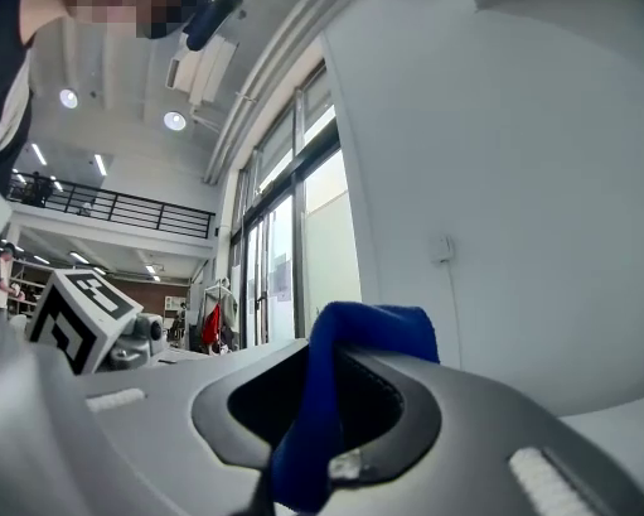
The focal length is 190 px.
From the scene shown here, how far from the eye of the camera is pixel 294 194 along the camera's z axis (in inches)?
76.30

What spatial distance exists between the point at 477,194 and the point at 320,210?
1323 millimetres

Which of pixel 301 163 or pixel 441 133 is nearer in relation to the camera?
pixel 441 133

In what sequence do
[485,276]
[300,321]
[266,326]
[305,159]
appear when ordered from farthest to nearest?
[266,326]
[305,159]
[300,321]
[485,276]

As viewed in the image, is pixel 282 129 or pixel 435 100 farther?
pixel 282 129

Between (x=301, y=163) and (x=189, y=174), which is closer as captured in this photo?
(x=301, y=163)

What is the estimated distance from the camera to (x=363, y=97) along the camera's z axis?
0.950 metres

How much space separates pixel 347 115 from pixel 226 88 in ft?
13.056

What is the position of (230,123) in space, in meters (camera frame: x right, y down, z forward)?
(-1.993, -2.883, 3.315)

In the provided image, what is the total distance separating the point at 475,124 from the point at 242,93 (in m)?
3.963

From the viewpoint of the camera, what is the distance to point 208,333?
2401 millimetres

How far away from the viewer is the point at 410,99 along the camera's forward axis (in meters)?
0.703

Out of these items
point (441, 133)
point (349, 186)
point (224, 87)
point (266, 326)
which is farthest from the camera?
point (224, 87)

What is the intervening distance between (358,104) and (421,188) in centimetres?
77.7

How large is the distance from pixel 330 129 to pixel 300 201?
768 millimetres

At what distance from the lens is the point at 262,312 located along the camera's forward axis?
223.3 cm

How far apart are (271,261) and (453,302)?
2003 mm

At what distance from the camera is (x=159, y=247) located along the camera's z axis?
374.1cm

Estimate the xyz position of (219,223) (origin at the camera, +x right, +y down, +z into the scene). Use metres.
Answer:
(-2.300, -0.749, 3.948)

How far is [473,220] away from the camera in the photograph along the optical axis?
521mm

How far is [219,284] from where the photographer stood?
2.769 m

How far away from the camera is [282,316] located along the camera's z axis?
192.9 centimetres

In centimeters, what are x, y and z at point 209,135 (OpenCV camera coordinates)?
(-300.3, -322.4, 407.7)
